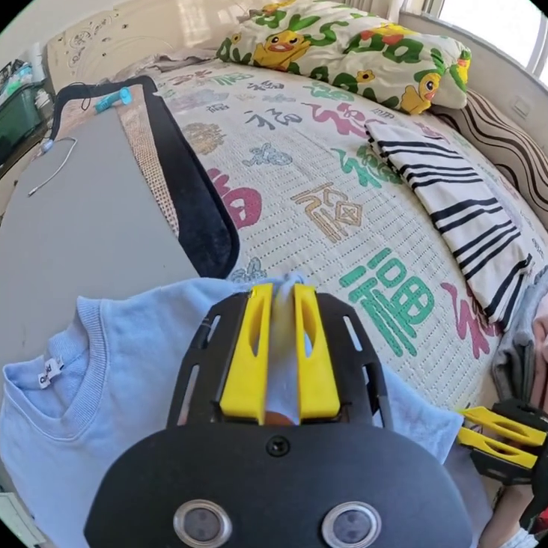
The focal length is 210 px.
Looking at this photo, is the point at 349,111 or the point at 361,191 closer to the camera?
the point at 361,191

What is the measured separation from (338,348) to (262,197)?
0.231 metres

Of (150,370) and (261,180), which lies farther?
(261,180)

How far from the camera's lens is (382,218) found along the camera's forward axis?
25.4 cm

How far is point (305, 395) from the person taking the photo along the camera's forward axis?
0.063m

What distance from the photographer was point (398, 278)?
0.715 ft

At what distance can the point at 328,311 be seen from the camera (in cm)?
9.8

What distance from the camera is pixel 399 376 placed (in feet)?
0.552

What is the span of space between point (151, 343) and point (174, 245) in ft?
0.363

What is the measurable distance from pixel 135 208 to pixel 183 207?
0.077 meters

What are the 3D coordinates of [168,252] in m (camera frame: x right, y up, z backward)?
(-0.117, 0.024, -0.215)

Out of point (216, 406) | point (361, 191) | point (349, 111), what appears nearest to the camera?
point (216, 406)

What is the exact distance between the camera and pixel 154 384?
0.473 feet

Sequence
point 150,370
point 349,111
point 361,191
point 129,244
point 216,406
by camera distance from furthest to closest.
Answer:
1. point 349,111
2. point 361,191
3. point 129,244
4. point 150,370
5. point 216,406

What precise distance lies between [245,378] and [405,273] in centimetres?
22.9

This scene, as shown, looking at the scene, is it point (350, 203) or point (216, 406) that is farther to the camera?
point (350, 203)

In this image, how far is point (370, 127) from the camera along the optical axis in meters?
0.303

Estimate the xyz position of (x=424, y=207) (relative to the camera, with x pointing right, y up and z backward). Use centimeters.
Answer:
(23.2, 10.5, -26.6)

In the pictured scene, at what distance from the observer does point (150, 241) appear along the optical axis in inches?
8.73

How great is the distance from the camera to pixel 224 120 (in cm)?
37.9

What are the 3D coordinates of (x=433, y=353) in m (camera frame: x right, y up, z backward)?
(0.174, -0.087, -0.179)

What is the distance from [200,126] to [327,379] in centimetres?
49.3

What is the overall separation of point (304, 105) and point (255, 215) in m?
0.412
